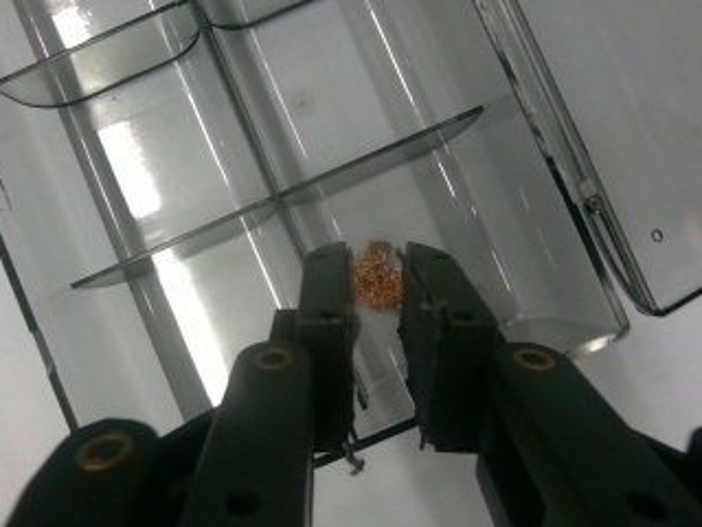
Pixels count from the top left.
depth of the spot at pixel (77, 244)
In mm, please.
145 mm
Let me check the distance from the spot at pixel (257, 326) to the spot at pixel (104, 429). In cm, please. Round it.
9 cm
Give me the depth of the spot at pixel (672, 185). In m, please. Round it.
0.15 m
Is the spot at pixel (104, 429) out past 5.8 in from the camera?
Nope
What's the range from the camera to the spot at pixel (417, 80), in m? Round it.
0.15 m
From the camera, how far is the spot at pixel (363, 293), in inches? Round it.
6 in
